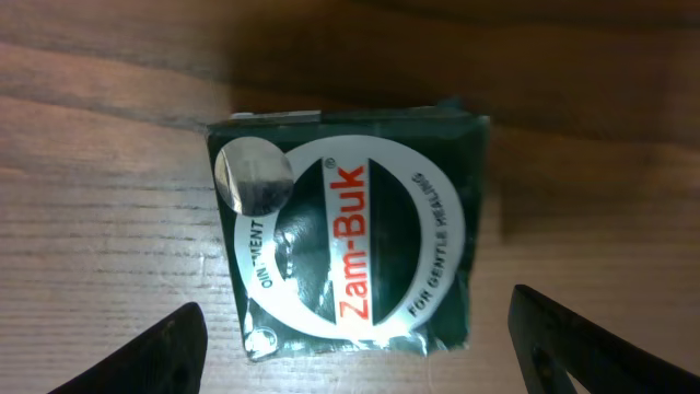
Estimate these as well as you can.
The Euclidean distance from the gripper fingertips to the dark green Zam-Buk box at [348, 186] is 41 mm.
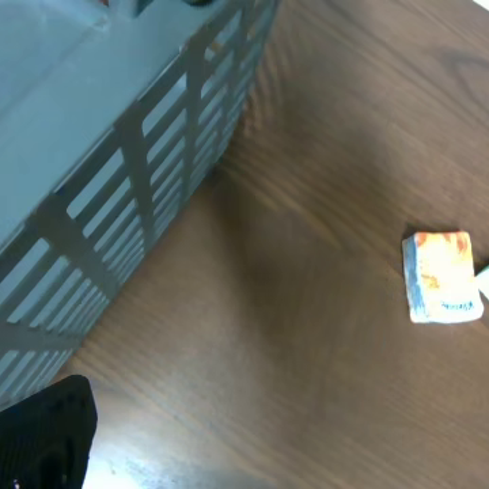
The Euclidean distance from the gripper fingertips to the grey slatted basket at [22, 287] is 103 mm.
